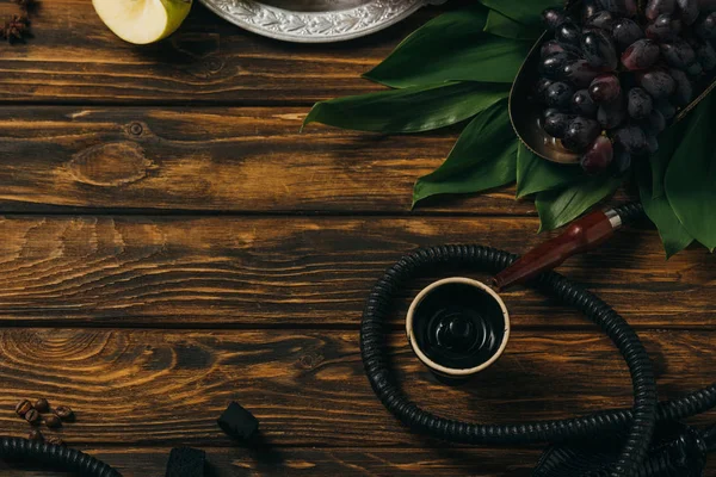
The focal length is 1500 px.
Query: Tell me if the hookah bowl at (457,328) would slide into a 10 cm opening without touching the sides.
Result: yes
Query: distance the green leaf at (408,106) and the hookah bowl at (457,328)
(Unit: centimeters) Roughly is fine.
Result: 18 cm
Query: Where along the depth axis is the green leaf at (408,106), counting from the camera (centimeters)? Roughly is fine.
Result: 113 cm
